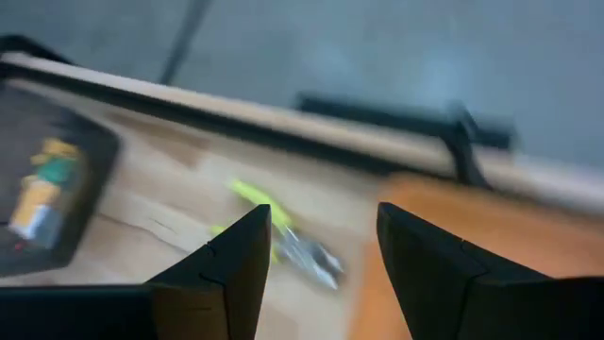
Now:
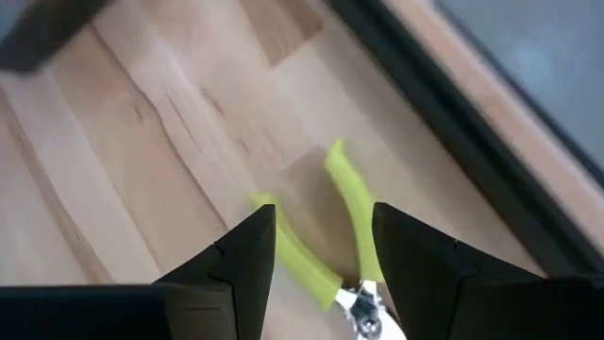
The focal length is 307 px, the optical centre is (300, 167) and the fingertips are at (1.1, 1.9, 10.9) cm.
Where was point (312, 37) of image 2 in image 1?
[208, 147]
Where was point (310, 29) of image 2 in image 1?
[204, 145]
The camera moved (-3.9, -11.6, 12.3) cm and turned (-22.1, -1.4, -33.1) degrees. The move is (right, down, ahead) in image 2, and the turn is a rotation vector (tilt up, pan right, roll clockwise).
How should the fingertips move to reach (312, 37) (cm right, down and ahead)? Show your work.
Match in image 1: (208, 147)
Lens distortion: small
Corrected for the turn = (208, 147) rotated by (22.1, 1.4, 33.1) degrees = (269, -28)
Disparity in y = -28 - 37 = -65 px
Pixels from centre = -28 - 167 = -195 px
Depth = (focal length * move down - pixels from centre * move ahead) / disparity = (307 * (-11.6) - (-195) * 12.3) / (-65) = (-3561.2 - (-2398.5)) / (-65) = -1162.7 / (-65) = 17.9 cm
Right of the camera = (x - centre x) * depth / focal length = (312 - 300) * 17.9 / 307 = 0.7 cm
Down from the camera = (y - centre y) * depth / focal length = (37 - 167) * 17.9 / 307 = -7.6 cm
Offset = (right, down, depth) - fingertips = (0.7, -7.6, 17.9) - (1.1, 1.9, 10.9) = (-0.4, -9.5, 7.0) cm
Would closing now pinch that exact spot? no
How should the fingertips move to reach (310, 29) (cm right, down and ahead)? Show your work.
Match in image 1: (204, 145)
Lens distortion: small
Corrected for the turn = (204, 145) rotated by (22.1, 1.4, 33.1) degrees = (267, -33)
Disparity in y = -33 - 29 = -62 px
Pixels from centre = -33 - 167 = -200 px
Depth = (focal length * move down - pixels from centre * move ahead) / disparity = (307 * (-11.6) - (-200) * 12.3) / (-62) = (-3561.2 - (-2460)) / (-62) = -1101.2 / (-62) = 17.8 cm
Right of the camera = (x - centre x) * depth / focal length = (310 - 300) * 17.8 / 307 = 0.6 cm
Down from the camera = (y - centre y) * depth / focal length = (29 - 167) * 17.8 / 307 = -8.0 cm
Offset = (right, down, depth) - fingertips = (0.6, -8.0, 17.8) - (1.1, 1.9, 10.9) = (-0.5, -9.9, 6.9) cm
Would closing now pinch that exact spot? no
